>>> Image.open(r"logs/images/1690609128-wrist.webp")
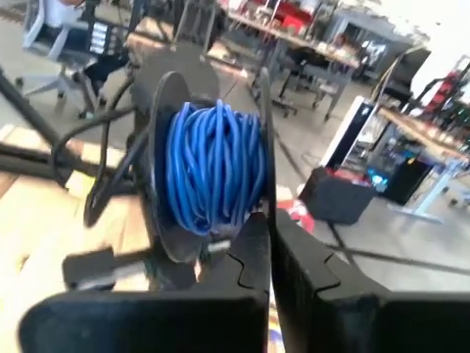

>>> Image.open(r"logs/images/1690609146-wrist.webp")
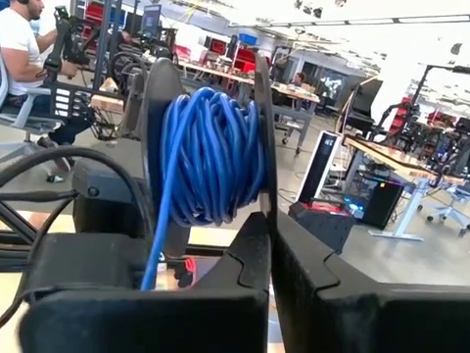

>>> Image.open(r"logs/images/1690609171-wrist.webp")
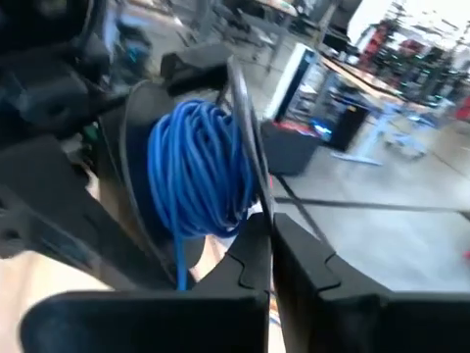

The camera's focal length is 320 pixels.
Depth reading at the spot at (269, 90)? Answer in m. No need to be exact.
4.4

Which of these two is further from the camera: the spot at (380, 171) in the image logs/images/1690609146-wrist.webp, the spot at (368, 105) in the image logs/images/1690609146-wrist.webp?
spot at (368, 105) in the image logs/images/1690609146-wrist.webp

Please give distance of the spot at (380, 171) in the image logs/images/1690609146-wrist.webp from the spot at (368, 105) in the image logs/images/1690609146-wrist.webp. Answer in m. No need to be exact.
1.2

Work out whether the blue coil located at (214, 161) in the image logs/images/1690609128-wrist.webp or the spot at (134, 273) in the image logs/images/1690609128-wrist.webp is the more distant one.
spot at (134, 273) in the image logs/images/1690609128-wrist.webp

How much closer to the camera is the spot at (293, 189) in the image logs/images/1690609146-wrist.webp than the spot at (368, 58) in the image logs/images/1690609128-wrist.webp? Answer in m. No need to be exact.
1.0

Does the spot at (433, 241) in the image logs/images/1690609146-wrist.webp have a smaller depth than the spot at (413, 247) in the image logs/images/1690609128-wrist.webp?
No.

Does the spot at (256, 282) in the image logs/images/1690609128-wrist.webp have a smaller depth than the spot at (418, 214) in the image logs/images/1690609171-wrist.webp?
Yes.

